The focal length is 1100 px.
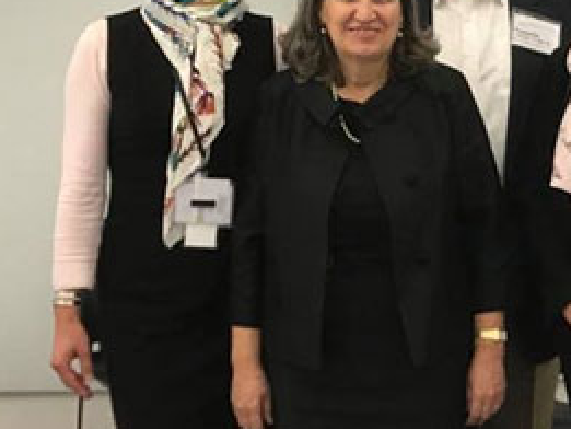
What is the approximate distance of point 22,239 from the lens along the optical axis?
3.48m

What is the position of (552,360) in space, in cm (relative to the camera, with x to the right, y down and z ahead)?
(55, 30, 224)

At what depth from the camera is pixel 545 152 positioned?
6.59 ft

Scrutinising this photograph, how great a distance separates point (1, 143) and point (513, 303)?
189cm

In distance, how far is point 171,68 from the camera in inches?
79.7

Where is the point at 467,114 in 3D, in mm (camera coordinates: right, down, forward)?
(319, -176, 1911)

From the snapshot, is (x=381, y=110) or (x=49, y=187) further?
(x=49, y=187)

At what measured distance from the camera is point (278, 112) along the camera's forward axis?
76.5 inches

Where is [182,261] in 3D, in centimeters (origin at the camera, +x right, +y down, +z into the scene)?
(-19, 9, 205)

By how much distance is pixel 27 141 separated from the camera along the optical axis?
11.3 ft

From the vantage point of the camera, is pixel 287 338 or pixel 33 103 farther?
pixel 33 103

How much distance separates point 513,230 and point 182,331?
65cm

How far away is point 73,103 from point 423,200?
0.68m

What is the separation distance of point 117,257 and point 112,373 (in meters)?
0.22

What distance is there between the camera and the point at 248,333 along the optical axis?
6.48 feet

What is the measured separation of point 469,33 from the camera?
2.20 metres

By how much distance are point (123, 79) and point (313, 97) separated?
0.37 m

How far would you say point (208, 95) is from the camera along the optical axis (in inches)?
78.8

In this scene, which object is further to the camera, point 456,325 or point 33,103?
point 33,103

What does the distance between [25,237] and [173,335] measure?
1529 millimetres

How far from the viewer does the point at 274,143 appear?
6.35 feet
